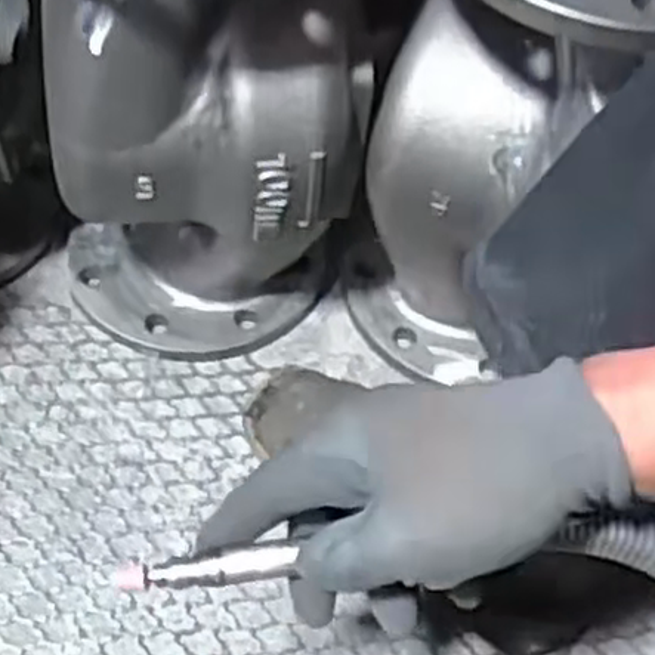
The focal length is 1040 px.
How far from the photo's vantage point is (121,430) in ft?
2.519

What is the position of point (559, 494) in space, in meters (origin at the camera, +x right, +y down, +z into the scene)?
(0.080, 0.058, 0.365)

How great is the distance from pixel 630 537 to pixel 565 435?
96 millimetres

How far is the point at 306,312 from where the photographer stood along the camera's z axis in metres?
0.822

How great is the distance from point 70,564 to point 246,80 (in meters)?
0.346

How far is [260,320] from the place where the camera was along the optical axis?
811mm

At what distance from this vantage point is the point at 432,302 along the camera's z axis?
0.822 meters

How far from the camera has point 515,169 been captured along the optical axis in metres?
0.640

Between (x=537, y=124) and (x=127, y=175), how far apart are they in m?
0.251

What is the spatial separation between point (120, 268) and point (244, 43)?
0.901ft

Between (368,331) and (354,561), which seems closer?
(354,561)

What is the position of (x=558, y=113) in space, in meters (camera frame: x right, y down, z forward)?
(0.132, -0.123, 0.609)

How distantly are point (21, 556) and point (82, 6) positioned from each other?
36.7cm

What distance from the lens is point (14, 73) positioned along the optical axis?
81.2cm

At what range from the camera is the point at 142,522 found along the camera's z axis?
0.731 m

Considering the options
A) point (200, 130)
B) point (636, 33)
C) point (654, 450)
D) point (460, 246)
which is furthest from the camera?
point (460, 246)

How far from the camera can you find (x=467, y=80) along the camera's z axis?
63.6 centimetres

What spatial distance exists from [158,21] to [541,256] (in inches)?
9.79

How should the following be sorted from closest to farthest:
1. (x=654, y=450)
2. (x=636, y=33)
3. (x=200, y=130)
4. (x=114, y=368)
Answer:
(x=654, y=450) < (x=636, y=33) < (x=200, y=130) < (x=114, y=368)

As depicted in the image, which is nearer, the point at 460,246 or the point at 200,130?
the point at 200,130

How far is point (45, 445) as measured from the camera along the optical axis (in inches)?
29.52

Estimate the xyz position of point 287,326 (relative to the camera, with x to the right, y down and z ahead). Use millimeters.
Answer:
(-32, -1, 815)

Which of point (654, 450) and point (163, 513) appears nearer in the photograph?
point (654, 450)
